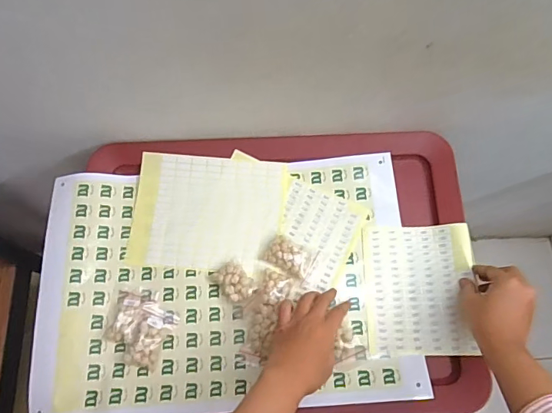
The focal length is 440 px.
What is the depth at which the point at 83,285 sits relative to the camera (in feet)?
1.897

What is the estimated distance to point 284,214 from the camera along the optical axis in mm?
612

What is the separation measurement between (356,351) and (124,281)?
1.033 feet

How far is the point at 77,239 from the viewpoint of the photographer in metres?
0.594

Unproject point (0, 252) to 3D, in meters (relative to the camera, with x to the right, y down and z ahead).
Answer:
(-0.461, 0.077, 0.736)

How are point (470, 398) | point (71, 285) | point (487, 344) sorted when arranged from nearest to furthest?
point (487, 344) → point (470, 398) → point (71, 285)

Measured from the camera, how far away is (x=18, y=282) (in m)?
0.767

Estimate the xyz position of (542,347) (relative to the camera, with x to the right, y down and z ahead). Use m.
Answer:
(0.762, 0.403, 1.258)

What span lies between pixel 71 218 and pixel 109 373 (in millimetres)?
212

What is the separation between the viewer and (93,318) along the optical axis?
1.861 ft

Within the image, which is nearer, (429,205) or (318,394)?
(318,394)

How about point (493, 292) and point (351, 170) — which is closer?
point (493, 292)

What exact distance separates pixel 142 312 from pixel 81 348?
8.6cm

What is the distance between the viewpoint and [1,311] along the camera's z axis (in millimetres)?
758

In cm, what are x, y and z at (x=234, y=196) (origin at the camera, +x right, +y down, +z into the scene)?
(-5.8, -1.5, 62.2)

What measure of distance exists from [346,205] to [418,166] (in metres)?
0.119

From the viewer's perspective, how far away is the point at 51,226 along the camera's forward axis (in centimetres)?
60.3

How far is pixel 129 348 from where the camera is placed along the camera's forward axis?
0.550 meters

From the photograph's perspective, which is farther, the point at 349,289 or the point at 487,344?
the point at 349,289

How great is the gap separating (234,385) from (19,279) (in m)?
0.470

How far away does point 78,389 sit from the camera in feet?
1.760

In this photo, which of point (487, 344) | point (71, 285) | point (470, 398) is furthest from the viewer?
point (71, 285)

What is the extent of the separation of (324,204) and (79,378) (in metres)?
0.383
